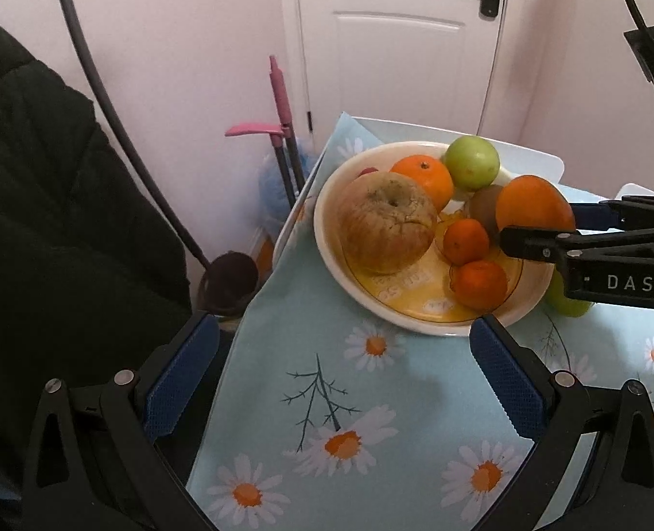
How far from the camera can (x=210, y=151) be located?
748 mm

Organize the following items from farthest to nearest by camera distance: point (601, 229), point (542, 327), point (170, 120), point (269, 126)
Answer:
1. point (170, 120)
2. point (269, 126)
3. point (542, 327)
4. point (601, 229)

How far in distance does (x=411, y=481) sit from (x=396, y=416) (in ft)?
0.155

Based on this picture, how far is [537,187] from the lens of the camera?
0.482 feet

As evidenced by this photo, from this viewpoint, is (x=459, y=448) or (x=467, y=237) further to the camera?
(x=467, y=237)

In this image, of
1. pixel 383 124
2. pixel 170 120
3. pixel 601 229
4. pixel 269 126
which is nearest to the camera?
pixel 601 229

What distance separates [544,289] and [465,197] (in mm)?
119

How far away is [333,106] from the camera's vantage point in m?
1.158

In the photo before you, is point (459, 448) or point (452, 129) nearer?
point (459, 448)

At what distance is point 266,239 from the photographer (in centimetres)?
115.5

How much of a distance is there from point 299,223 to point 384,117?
1.125 metres

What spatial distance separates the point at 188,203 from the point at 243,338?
0.654 meters

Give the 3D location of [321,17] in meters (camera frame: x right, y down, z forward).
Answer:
(-0.039, -0.909, 0.821)

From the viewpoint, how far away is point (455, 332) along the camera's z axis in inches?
6.46

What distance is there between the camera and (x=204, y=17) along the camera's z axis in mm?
508

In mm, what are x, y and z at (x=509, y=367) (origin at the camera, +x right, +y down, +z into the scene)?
(55, 34, 76)

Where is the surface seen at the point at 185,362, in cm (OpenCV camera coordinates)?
(-4.6, 3.2, 8.6)

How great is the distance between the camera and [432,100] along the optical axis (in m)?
0.999

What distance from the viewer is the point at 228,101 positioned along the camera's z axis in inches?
29.44

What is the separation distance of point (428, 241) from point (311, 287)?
0.093 meters

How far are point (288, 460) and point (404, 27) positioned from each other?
3.870 ft

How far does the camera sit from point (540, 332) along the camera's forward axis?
0.187 meters

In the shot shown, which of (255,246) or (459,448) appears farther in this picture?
(255,246)
